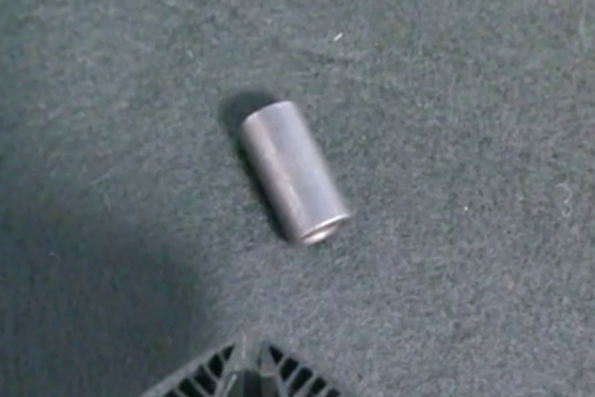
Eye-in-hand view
### I'd like to know the width of the grey sleeve at (293, 189). Use mm.
16mm.

### Looking at this picture, how long is the grey sleeve at (293, 189)?
[1] 17mm
[2] 34mm
2

### What's the depth to the grey sleeve at (293, 189)?
[1] 143mm
[2] 242mm
[3] 410mm
[4] 693mm
1

